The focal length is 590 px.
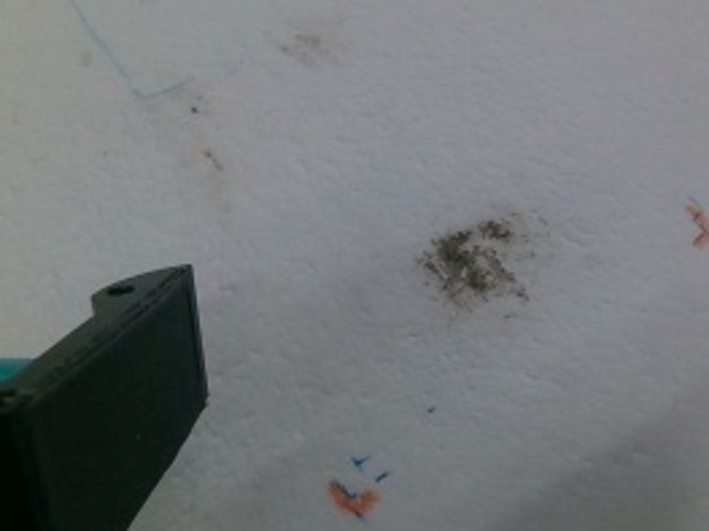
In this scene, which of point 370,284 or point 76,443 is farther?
point 370,284

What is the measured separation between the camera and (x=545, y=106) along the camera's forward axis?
0.145m

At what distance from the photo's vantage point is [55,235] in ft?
0.431

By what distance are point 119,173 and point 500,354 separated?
0.093m

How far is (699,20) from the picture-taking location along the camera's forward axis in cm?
15.8

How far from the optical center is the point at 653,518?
104 mm

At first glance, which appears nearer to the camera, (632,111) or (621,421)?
(621,421)

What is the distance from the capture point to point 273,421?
0.114 meters

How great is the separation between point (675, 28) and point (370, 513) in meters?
0.152

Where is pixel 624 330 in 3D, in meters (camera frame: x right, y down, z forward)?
(0.058, 0.014, 0.119)

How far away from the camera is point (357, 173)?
13.7 cm

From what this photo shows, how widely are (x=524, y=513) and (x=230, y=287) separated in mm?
73

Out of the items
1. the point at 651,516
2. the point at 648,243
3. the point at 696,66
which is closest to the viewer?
the point at 651,516

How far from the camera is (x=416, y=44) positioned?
154 mm

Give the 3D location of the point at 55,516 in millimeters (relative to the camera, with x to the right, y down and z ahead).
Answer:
(-30, 25, 63)

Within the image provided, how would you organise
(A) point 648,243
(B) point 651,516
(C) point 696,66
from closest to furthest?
(B) point 651,516 < (A) point 648,243 < (C) point 696,66

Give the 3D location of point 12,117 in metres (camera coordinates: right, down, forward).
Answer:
(-0.079, -0.035, 0.145)

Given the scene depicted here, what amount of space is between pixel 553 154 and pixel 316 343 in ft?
0.239

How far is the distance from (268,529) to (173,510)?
17 millimetres

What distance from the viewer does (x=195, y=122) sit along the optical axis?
144mm

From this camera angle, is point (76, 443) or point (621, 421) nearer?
point (76, 443)

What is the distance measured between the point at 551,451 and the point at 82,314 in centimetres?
9.7

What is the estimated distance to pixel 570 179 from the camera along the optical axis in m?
0.135
